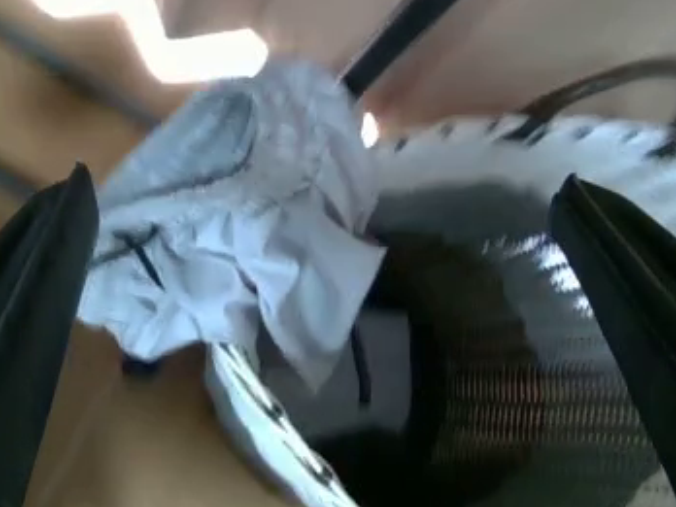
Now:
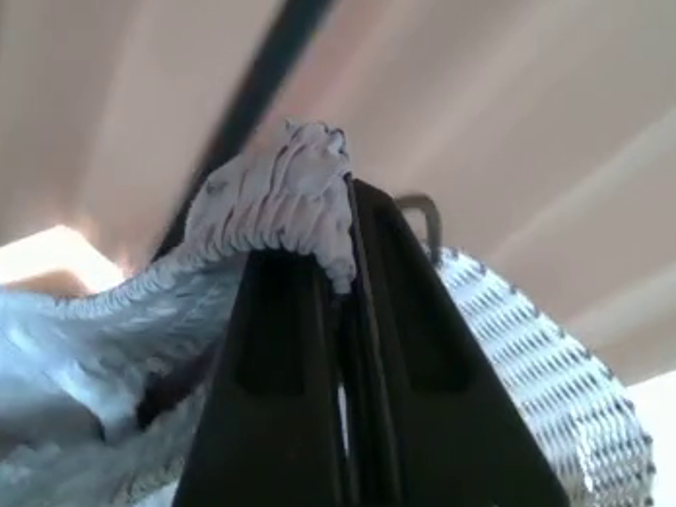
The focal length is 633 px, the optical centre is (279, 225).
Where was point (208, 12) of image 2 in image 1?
out of view
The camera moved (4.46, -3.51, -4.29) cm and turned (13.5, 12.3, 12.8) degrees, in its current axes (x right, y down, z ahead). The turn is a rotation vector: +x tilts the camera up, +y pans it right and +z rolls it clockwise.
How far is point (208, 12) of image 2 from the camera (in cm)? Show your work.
In image 1: out of view, so can't triangulate
Estimated depth ≈ 54.2 cm
